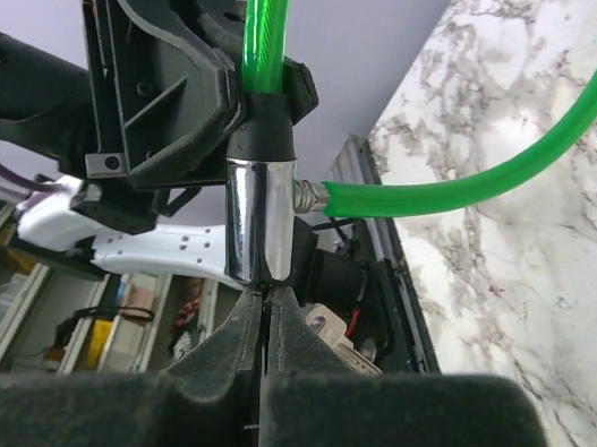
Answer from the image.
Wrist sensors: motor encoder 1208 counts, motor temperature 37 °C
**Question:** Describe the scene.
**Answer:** Dark gripper fingers reach up from the bottom of the photo toward a shiny chrome cylinder with green cable attached to it. Black and white robot parts are behind it, with a marble-patterned surface on the right. Cluttered shelves are visible at the lower left.

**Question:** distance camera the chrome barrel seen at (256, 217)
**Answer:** ~13.1 centimetres

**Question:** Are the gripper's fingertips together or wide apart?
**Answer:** The gripper's fingertips are close together.

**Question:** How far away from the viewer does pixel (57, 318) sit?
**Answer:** ~222.4 centimetres

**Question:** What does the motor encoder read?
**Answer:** The motor encoder reads 1208 counts.

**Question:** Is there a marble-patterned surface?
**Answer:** Yes, on the right.

